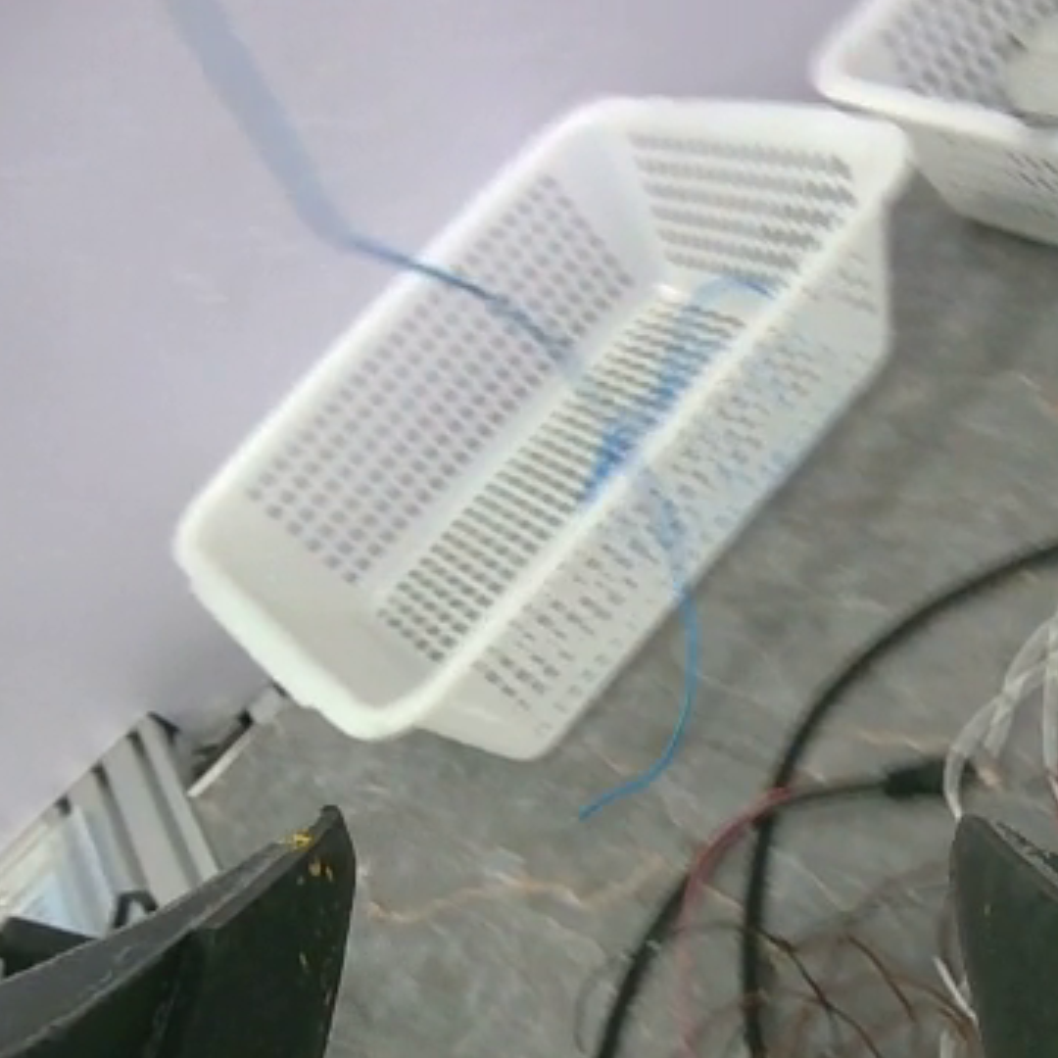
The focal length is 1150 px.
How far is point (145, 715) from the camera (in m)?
0.711
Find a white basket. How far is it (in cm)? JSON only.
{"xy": [415, 548], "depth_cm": 65.9}
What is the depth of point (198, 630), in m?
0.701
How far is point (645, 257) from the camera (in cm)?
67.5
